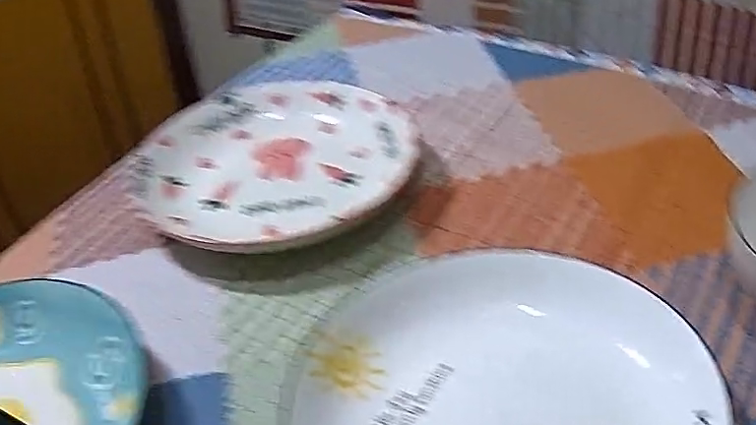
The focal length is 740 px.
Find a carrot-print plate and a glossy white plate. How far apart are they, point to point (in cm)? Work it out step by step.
Carrot-print plate: at (283, 163), depth ≈ 52.0 cm
Glossy white plate: at (404, 403), depth ≈ 35.6 cm
Gap in the image plane ≈ 16.8 cm
Depth gap = 52.0 − 35.6 = 16.4 cm
Straight-line distance = √(gap in the image plane² + depth gap²) = √(16.8² + 16.4²) = 23.5 cm
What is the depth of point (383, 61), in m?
0.647
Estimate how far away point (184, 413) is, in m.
0.372
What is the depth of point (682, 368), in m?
0.330
